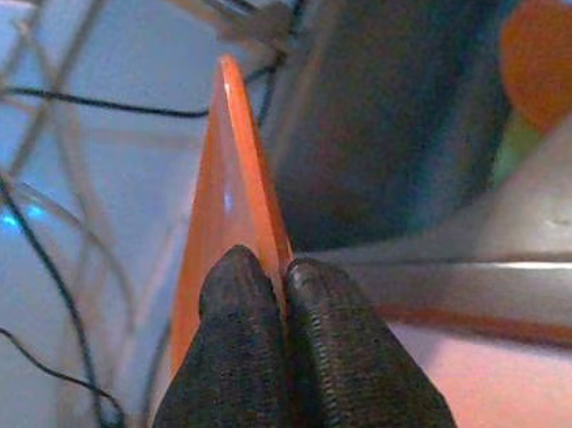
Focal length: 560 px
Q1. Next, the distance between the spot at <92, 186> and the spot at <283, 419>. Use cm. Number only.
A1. 49.6

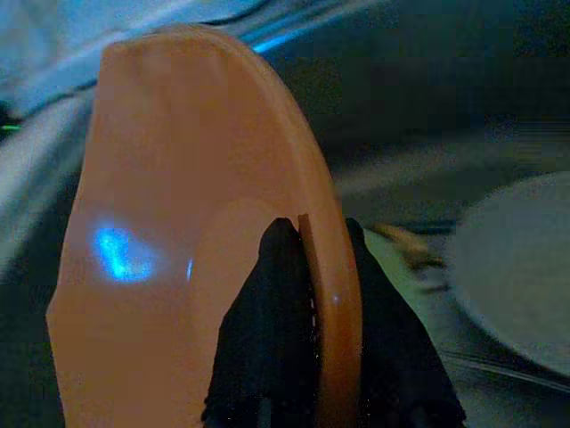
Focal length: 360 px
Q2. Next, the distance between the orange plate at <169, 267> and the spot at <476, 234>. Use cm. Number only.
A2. 22.3

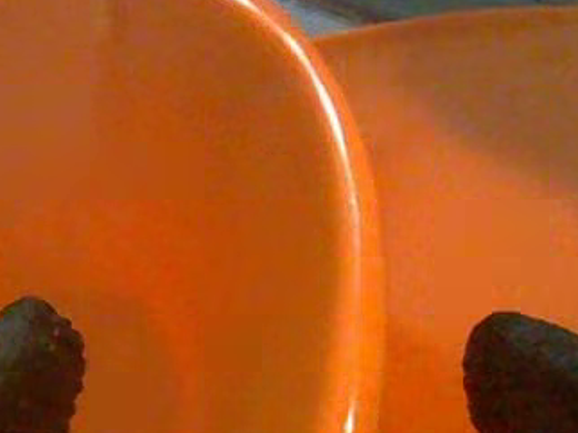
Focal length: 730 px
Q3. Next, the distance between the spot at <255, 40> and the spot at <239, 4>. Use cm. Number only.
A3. 0.8

